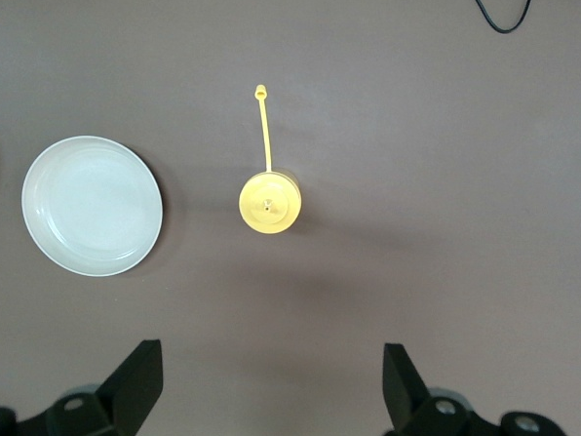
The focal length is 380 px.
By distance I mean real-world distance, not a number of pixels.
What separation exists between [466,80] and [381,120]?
12.7cm

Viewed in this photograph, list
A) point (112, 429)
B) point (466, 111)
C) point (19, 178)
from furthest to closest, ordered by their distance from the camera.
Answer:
point (19, 178) → point (466, 111) → point (112, 429)

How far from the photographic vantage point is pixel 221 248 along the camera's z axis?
557 millimetres

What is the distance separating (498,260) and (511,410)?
24.2 cm

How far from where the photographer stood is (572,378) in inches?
22.23

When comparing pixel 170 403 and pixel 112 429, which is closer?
pixel 112 429

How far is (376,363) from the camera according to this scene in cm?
57.3

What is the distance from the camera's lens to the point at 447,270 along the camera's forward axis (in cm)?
54.8

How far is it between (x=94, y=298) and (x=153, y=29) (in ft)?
1.32

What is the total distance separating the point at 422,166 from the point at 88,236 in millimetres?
495

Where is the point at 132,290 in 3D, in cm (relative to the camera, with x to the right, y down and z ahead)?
(-23.9, 10.9, 57.4)

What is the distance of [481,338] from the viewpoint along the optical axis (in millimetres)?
561

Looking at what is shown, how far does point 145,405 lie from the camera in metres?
0.14

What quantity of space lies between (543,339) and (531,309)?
5.3 cm

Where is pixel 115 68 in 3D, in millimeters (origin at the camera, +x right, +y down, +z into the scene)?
(-243, -207, 525)

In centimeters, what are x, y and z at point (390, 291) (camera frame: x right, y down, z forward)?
(14.8, 10.8, 55.6)

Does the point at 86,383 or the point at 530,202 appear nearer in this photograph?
the point at 530,202

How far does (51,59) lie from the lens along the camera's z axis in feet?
1.73

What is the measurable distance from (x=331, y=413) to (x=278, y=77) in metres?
0.51

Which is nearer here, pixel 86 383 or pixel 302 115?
pixel 302 115

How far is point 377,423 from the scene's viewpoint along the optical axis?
588mm

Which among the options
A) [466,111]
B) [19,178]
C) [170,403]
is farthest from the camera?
[170,403]

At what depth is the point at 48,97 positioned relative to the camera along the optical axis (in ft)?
1.75
